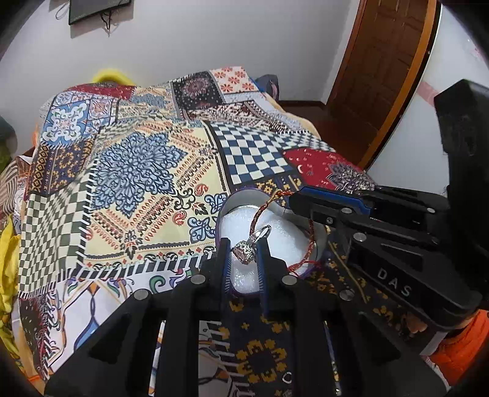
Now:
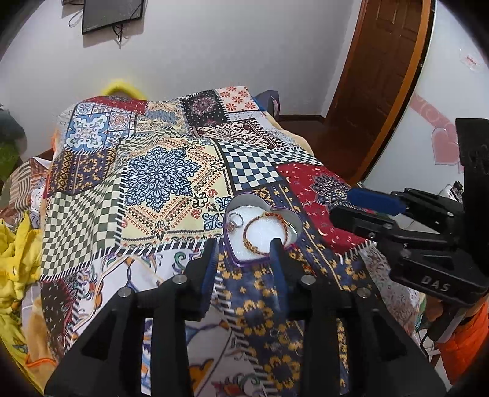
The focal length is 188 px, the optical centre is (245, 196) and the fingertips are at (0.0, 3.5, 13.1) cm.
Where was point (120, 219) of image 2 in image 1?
[84, 228]
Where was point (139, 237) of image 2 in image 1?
[106, 253]
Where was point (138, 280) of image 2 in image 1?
[104, 316]
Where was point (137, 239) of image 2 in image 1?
[104, 256]
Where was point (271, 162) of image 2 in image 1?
[277, 147]
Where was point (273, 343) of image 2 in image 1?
[287, 390]
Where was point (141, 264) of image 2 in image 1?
[107, 292]
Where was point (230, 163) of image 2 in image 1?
[225, 148]
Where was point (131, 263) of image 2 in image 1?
[96, 291]
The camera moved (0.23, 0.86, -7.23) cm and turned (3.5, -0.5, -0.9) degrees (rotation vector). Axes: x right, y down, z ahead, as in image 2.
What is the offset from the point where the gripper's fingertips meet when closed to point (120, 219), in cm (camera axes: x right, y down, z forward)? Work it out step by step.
Same point in image 1: (84, 228)
Lens distortion: too large to triangulate
Estimated depth ≈ 21.1 cm
Right of the camera ≈ -16.8 cm
Down from the camera ≈ 3.0 cm
Offset = (right, down, depth) − fingertips = (-16.8, 3.0, 21.1) − (0.0, 3.5, 13.1) = (-16.8, -0.5, 8.0) cm
Between the fingers? no
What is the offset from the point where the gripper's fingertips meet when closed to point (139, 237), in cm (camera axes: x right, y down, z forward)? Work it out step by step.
Same point in image 1: (106, 253)
Lens distortion: too large to triangulate
Estimated depth ≈ 20.5 cm
Right of the camera ≈ -13.2 cm
Down from the camera ≈ 5.1 cm
Offset = (right, down, depth) − fingertips = (-13.2, 5.1, 20.5) − (0.0, 3.5, 13.1) = (-13.2, 1.6, 7.4) cm
Between the fingers? no
